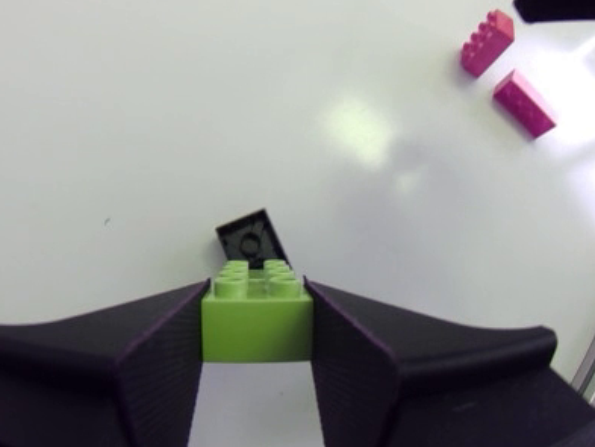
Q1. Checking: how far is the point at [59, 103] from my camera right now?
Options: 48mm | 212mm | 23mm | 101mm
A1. 212mm

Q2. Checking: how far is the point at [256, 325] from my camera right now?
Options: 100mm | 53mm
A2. 100mm

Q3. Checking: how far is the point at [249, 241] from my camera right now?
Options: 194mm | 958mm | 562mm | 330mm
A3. 194mm

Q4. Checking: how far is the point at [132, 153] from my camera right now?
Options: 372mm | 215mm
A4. 215mm

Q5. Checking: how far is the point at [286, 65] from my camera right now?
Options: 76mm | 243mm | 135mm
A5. 243mm

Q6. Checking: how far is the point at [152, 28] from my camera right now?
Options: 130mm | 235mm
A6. 235mm

